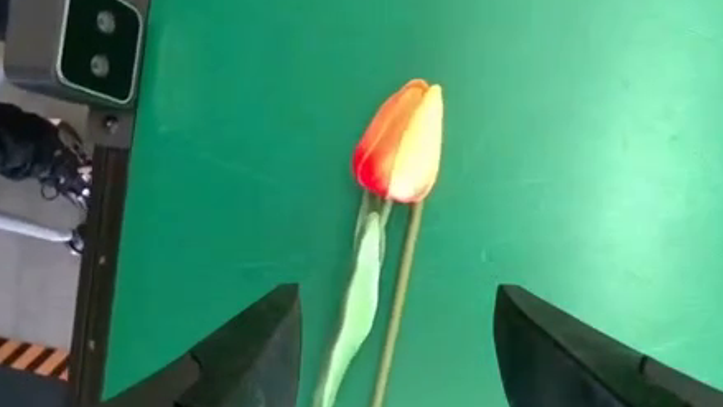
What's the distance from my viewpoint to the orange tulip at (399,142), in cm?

About 19.7 centimeters.

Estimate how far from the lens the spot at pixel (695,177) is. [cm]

About 20.7 centimeters.

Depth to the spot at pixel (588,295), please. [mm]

About 212 millimeters.

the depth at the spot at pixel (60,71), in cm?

About 19.9 centimeters.

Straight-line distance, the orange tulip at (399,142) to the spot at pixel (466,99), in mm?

About 44 millimeters.

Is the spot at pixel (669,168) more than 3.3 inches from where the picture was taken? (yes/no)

Yes.

